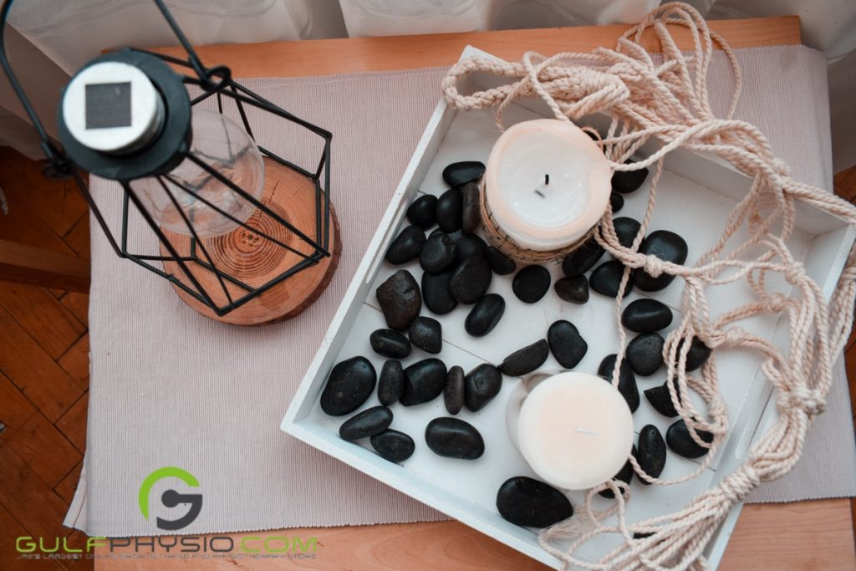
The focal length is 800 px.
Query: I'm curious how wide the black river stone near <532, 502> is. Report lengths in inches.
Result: 1.2 in
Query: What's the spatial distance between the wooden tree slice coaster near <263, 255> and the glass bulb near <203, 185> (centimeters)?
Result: 8.5 cm
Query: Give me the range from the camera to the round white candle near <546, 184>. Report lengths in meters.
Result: 0.490 m
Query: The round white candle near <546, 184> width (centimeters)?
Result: 7.8 cm
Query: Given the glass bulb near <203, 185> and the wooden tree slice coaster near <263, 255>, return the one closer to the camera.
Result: The glass bulb
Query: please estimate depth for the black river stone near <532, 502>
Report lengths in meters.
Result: 0.533 m
